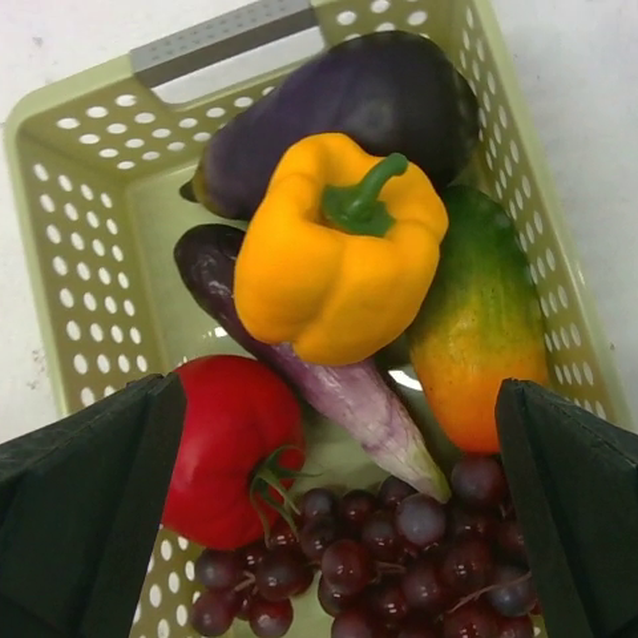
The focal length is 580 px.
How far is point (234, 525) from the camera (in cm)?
23.5
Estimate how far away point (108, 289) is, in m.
0.282
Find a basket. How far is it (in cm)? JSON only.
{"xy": [101, 142], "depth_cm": 27.9}
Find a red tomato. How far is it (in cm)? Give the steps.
Position in the image: (242, 404)
Edges: (227, 549), (245, 358)
Span in the image = sqrt((245 - 227)**2 + (549 - 358)**2) = 192 px
Real span ~ 7.9 cm
Distance = focal length * real span / span in the image = 580 * 7.9 / 192 = 23.9 cm
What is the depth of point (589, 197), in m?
0.284
